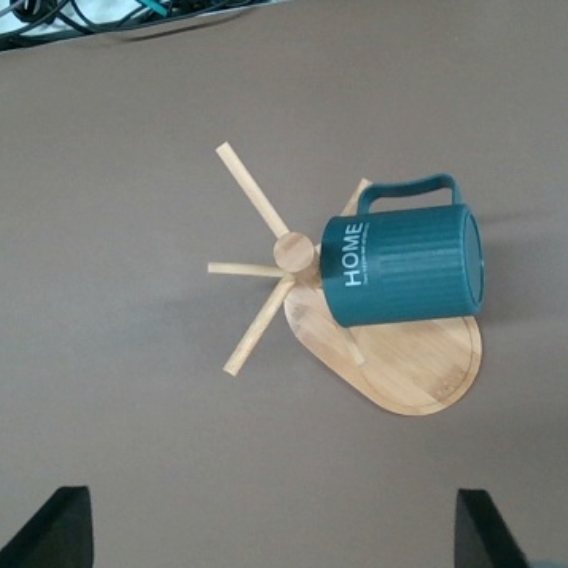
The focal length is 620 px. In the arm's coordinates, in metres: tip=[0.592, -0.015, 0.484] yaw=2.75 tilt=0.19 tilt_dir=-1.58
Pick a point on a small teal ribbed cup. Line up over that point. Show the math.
Small teal ribbed cup: pixel (396, 266)
Where the gripper would land: (337, 393)
Offset right in the picture ≈ 0.050 m
Offset up in the picture ≈ 0.100 m
Picture right, in the arm's axes = (cos(yaw), sin(yaw)) = (cos(2.75), sin(2.75)) = (-0.924, 0.382)
Picture up, in the arm's axes = (-sin(yaw), cos(yaw)) = (-0.382, -0.924)
Move = offset right · picture right + offset up · picture up = 0.050 · (-0.924, 0.382) + 0.100 · (-0.382, -0.924) = (-0.084, -0.073) m
Target = tip + move = (0.592, -0.015) + (-0.084, -0.073) = (0.508, -0.088) m
Length of the move = √((-0.084)² + (-0.073)²) = 0.111 m
Lined up before moving (within 0.02 m)? 0.111 ≥ 0.02, so no
